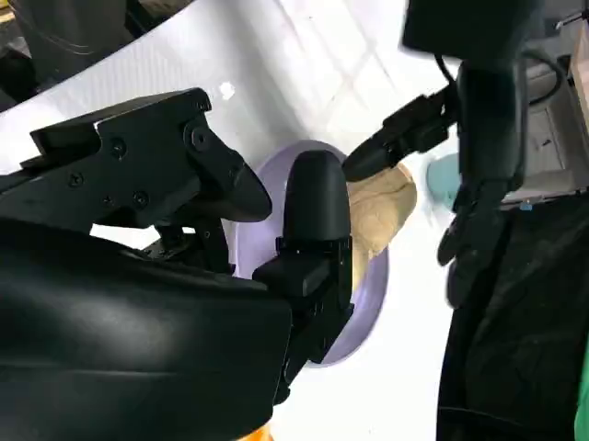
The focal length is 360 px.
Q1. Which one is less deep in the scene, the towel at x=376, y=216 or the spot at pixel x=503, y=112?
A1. the spot at pixel x=503, y=112

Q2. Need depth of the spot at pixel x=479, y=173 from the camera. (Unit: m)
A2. around 0.207 meters

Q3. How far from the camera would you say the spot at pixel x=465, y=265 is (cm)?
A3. around 22.9 centimeters

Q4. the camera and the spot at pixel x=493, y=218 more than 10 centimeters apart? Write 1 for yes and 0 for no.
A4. 1

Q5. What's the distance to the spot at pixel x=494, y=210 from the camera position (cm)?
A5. around 21.4 centimeters

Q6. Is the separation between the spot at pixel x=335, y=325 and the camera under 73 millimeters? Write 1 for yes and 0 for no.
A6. 0

